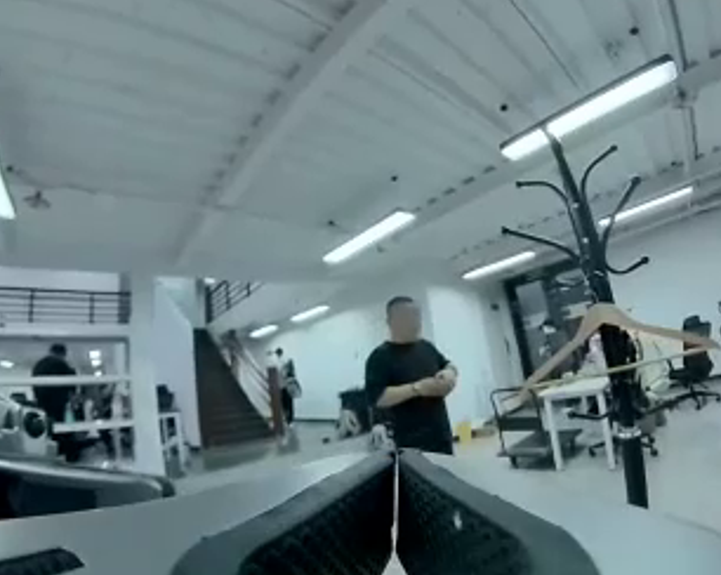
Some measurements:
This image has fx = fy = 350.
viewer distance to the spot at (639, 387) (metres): 2.64
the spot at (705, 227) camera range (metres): 3.79
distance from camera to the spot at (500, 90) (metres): 2.13
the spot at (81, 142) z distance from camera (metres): 2.08
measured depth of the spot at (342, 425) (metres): 5.38
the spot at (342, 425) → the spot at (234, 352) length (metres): 2.47
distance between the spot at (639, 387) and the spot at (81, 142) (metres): 4.95
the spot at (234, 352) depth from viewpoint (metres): 6.38
